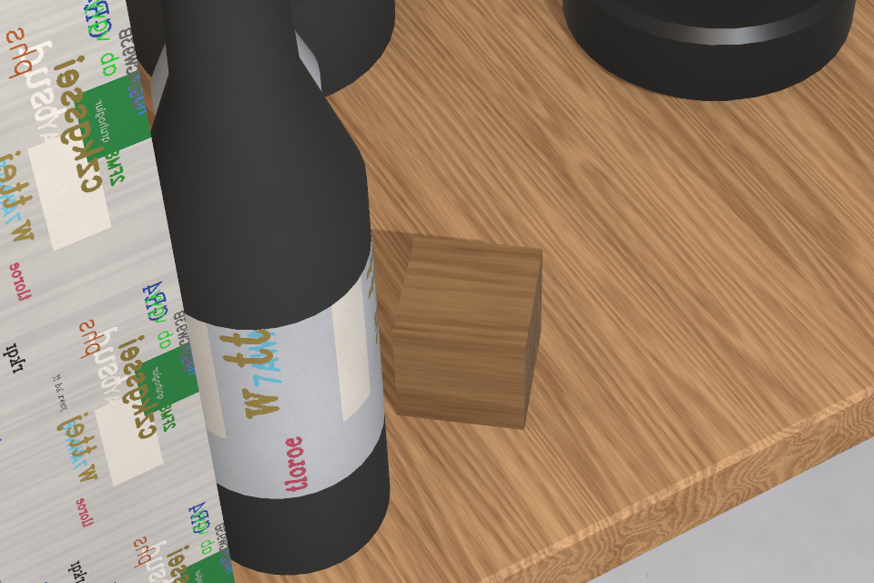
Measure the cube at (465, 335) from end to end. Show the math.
Physical size ≈ 5.7 cm
Edge pixels: (456, 421), (476, 242)
Size in pixels = √((476 − 456)² + (421 − 242)²) = 180 px
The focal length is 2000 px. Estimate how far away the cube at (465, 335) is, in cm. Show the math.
Distance from the camera = focal length × physical size / size in pixels = 2000 × 5.7 / 180 = 63.3 cm
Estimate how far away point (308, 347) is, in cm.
52.2
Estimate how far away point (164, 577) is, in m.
0.517
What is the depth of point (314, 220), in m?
0.495
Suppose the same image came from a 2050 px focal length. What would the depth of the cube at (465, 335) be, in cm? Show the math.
Distance from the camera = focal length × physical size / size in pixels = 2050 × 5.7 / 180 = 64.9 cm
